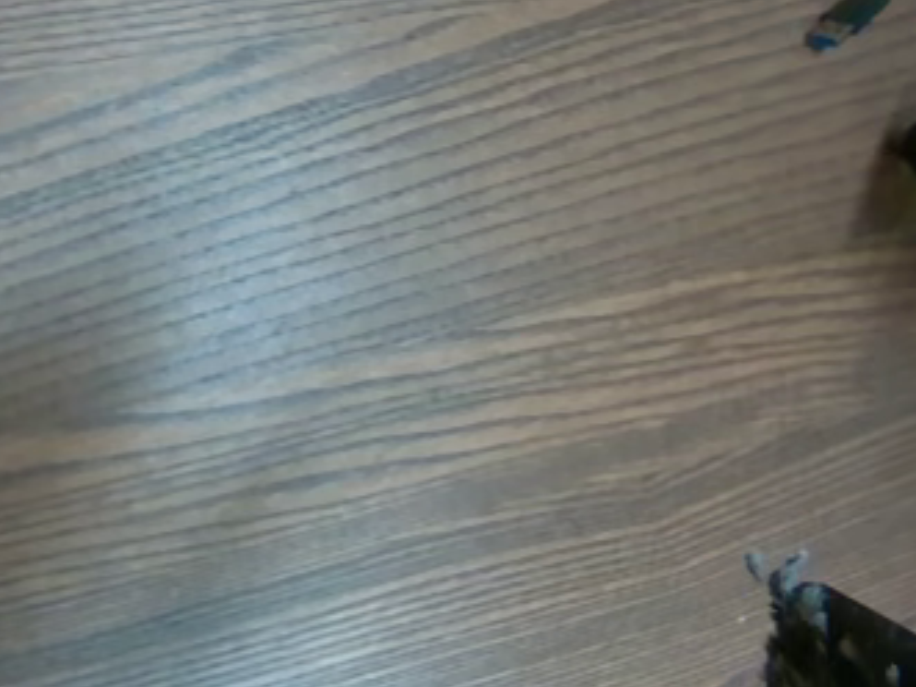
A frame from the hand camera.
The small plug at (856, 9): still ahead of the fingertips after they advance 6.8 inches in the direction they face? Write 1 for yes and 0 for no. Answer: 1
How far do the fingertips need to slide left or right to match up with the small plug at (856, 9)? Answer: right: 8.8 inches
